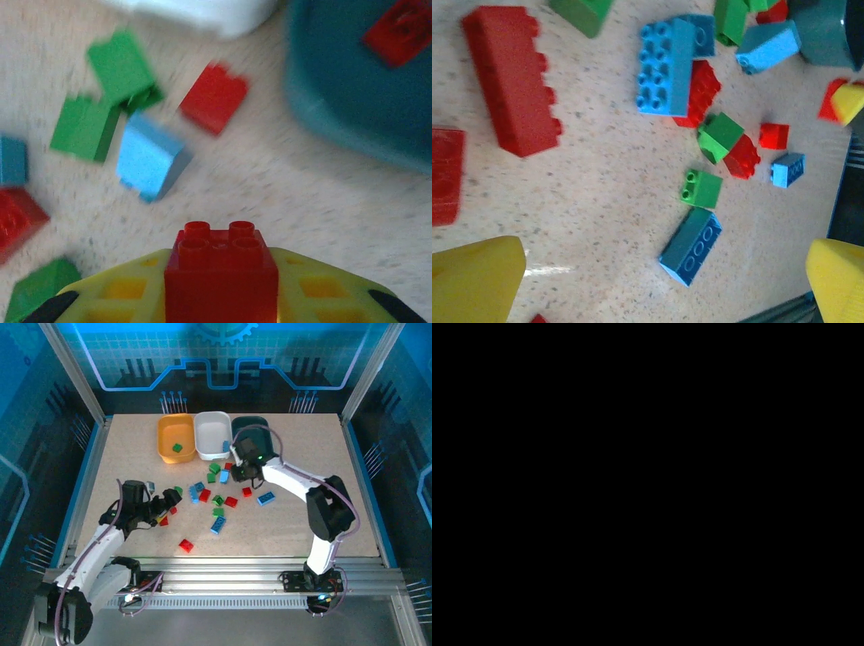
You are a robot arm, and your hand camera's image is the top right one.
[request] fingertips to the long red brick at pixel column 513, row 81, forward component along the tool axis only (centimeters)?
[reply] 5.1
[request] The long red brick at pixel column 513, row 81 sits on which side of the fingers, left or right?
[reply] left
[request] For the gripper to line up with the long red brick at pixel column 513, row 81, what vertical move in the gripper's frame is needed (centimeters)?
[reply] 4.3 up
